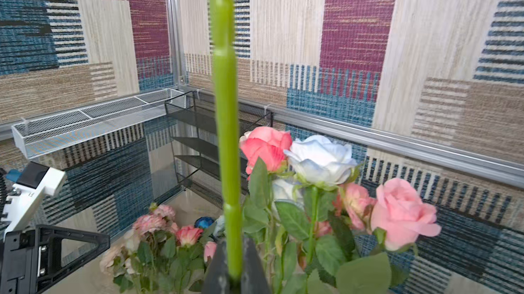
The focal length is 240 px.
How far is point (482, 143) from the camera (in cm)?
44.3
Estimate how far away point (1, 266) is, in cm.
27.2
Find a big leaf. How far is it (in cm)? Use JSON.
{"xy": [363, 277], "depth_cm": 24.0}
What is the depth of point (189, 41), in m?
0.833
